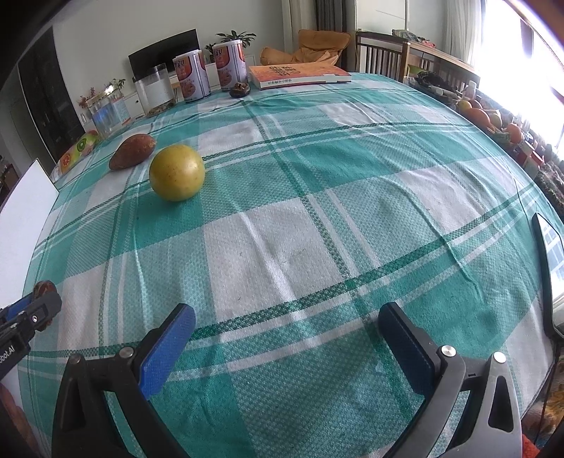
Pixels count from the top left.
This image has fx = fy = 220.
depth check: the spot at pixel <106, 169> vs the spot at pixel <161, 306>, which is farther
the spot at pixel <106, 169>

Is the separation between the yellow fruit at <176, 172> and the camera under 9cm? Write "absent" for anything that's not in the picture.
no

